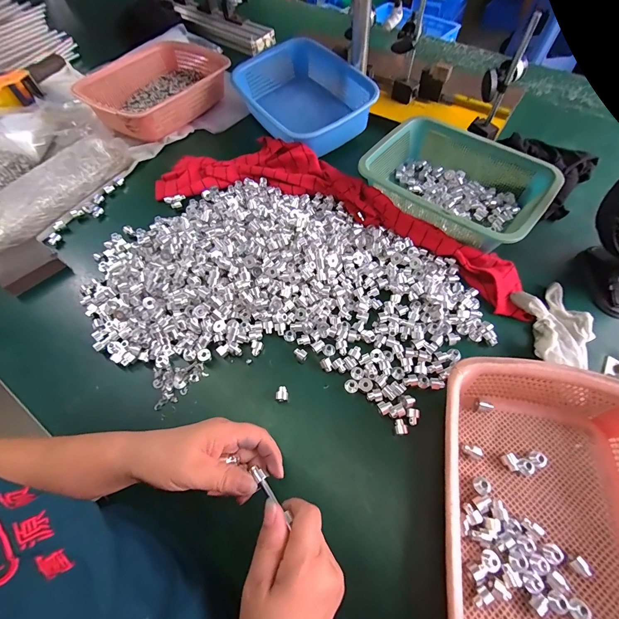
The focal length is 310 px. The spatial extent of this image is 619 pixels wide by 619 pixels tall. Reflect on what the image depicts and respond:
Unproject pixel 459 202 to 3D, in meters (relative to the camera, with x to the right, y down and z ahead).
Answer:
(0.252, -0.180, 0.524)

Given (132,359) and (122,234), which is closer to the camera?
(132,359)

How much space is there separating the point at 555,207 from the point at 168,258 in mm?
620

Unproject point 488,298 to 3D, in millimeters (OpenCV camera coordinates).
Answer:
(259, -16, 451)

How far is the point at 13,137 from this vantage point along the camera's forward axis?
0.578 meters

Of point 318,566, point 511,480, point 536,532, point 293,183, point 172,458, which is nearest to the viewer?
point 318,566

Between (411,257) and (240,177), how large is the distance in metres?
0.344

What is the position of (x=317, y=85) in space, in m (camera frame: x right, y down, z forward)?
(0.018, -0.511, 0.714)

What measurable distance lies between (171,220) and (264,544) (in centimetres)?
47.4

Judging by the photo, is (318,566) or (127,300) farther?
(127,300)

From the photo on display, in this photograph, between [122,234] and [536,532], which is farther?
[122,234]

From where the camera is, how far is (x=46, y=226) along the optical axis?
1.713ft

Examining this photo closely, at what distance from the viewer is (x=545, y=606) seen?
0.285 meters

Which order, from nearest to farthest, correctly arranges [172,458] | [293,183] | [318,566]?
[318,566] < [172,458] < [293,183]

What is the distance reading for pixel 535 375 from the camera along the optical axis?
33.4 centimetres

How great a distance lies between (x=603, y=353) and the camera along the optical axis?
415mm

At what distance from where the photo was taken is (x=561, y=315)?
42.8 cm

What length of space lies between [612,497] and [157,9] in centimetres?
144.0

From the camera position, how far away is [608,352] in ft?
1.362

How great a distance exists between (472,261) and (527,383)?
7.75 inches

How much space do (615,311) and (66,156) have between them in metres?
0.931

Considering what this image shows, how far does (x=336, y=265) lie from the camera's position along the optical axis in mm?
466

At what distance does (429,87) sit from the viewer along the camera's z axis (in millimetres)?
655
